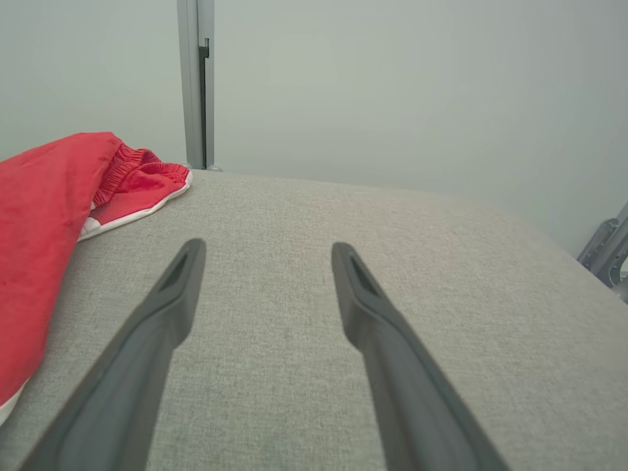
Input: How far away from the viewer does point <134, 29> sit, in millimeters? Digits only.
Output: 548
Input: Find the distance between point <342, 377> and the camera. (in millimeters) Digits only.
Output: 193
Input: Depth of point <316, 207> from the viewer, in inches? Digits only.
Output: 14.2
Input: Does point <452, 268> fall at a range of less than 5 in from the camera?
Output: no
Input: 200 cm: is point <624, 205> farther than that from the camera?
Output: no
